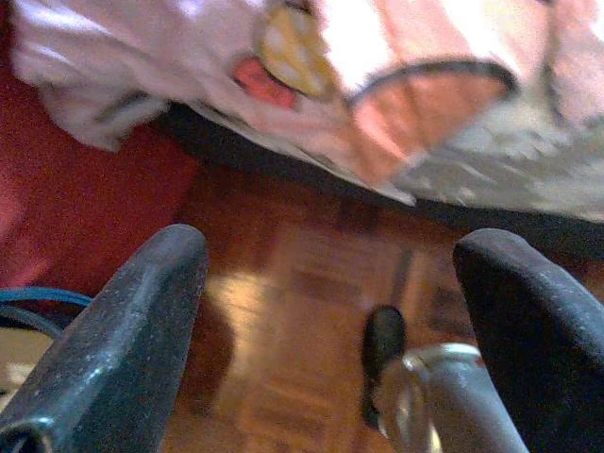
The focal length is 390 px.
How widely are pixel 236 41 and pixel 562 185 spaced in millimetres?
328

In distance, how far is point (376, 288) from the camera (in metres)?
0.677

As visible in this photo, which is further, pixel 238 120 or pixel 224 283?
pixel 224 283

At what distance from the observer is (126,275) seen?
0.071 meters

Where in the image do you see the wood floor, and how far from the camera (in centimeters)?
(283, 312), 67.3 centimeters

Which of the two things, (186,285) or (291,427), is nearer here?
(186,285)

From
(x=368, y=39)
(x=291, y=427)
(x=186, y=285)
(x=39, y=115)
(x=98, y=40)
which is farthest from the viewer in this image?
(x=291, y=427)

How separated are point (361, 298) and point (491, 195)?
1.039 feet

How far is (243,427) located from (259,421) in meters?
0.029

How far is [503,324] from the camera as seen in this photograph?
7.9 cm

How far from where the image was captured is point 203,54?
301 millimetres

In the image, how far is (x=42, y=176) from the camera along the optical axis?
0.391 metres

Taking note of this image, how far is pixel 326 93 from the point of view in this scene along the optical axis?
0.299 meters

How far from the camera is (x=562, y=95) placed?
0.872 ft

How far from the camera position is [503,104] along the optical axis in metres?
0.271

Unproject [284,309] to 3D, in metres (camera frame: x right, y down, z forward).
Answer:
(-0.030, 0.147, 0.674)

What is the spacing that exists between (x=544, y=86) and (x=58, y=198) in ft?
1.536

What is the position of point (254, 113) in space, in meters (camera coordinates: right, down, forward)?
(-0.042, -0.101, 0.343)
